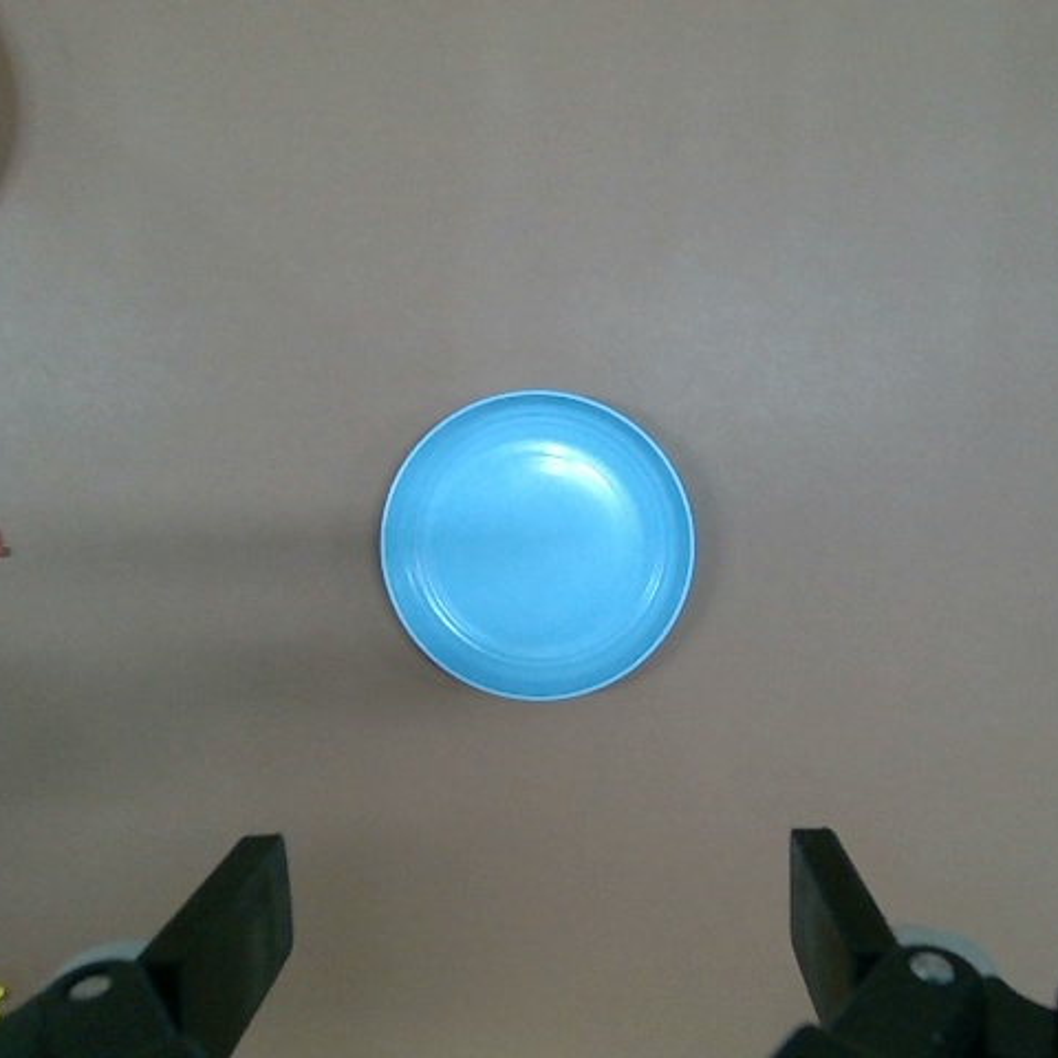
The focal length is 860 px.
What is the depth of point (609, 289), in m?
0.542
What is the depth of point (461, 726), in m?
0.575
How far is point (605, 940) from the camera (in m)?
0.594
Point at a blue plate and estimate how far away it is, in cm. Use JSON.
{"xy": [538, 547], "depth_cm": 55.3}
